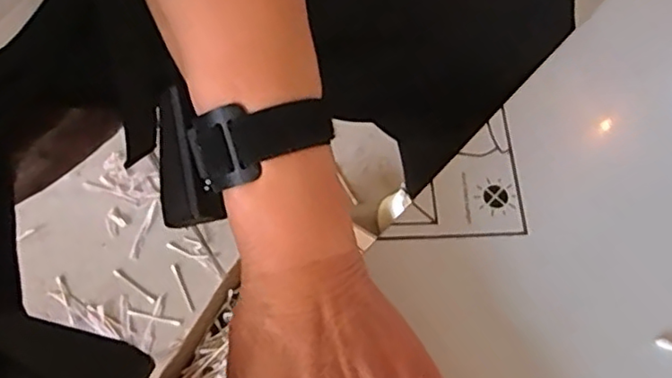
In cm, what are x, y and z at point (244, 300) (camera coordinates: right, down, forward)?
(-4.2, 5.1, 27.7)

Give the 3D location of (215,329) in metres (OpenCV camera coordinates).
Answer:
(-0.144, 0.168, 0.724)

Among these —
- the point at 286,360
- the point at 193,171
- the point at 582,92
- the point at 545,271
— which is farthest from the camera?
the point at 582,92

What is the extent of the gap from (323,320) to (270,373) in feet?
0.106

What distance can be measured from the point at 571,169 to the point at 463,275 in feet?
0.307

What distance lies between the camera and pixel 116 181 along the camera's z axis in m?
0.850

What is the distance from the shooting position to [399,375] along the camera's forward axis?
0.272 m

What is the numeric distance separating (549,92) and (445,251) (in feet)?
0.410

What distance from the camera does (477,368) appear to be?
0.311 metres

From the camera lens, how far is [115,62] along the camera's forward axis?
360mm

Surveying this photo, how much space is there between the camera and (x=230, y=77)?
0.264 metres

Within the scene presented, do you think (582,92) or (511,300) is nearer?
(511,300)

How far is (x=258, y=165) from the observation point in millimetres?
268

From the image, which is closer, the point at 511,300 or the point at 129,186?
the point at 511,300

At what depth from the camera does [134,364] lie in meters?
0.266

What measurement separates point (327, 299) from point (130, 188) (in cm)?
64.2

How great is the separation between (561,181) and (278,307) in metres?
0.187

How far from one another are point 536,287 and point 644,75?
159 mm

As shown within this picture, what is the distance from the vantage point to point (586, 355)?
1.034 ft

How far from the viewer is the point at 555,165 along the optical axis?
1.178 feet

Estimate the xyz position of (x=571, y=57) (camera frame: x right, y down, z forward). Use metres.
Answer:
(0.149, -0.083, 0.391)

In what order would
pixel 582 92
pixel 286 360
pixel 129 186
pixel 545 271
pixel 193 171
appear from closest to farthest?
pixel 286 360
pixel 193 171
pixel 545 271
pixel 582 92
pixel 129 186

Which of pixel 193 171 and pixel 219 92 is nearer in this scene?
pixel 219 92
